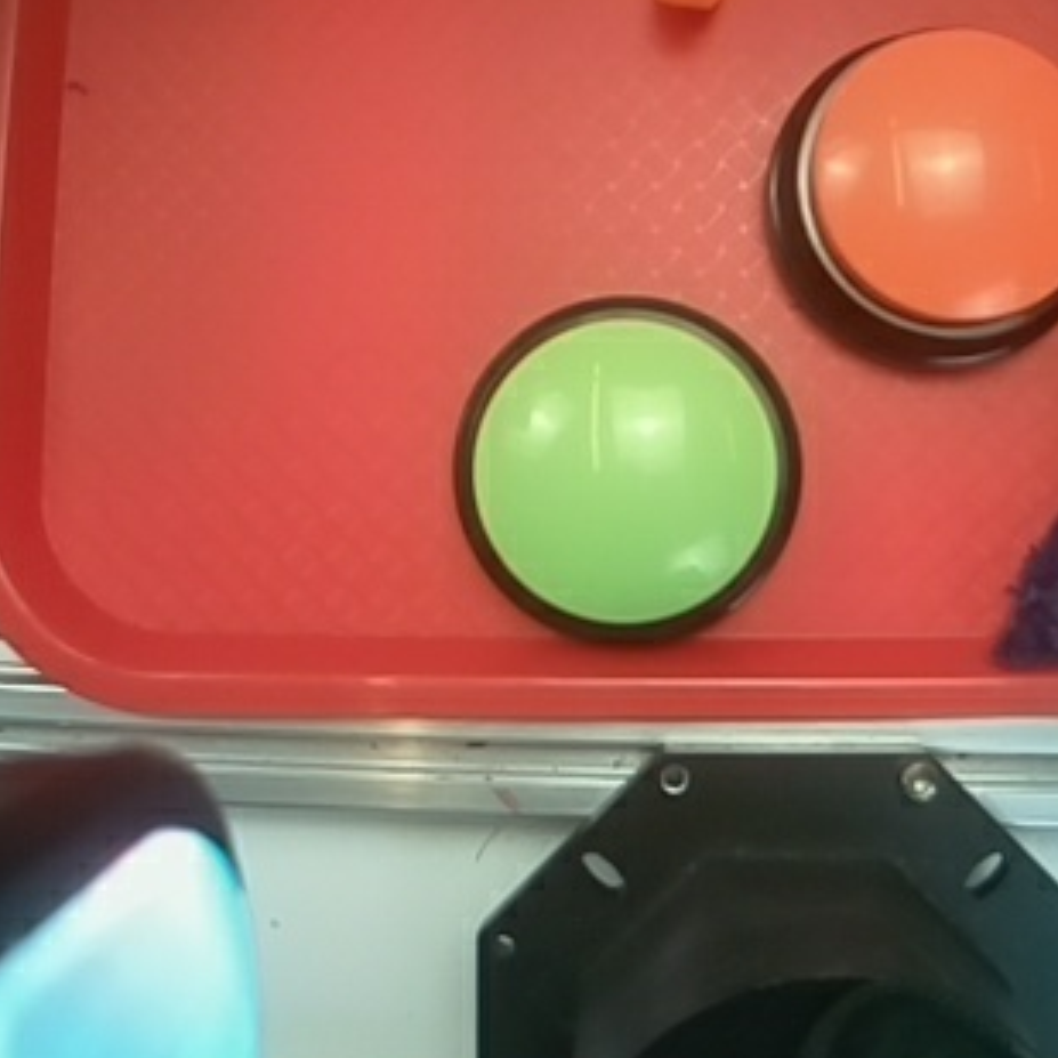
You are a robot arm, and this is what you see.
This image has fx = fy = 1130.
On a centred gripper, which side is a bumper pad against the orange button at (x=953, y=183) least needed, right or left? Answer in JSON.
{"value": "left"}
Which is horizontally closer to the image's left edge, the light-green button at (x=624, y=467) or the orange button at (x=953, y=183)? Answer in JSON.
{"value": "the light-green button"}
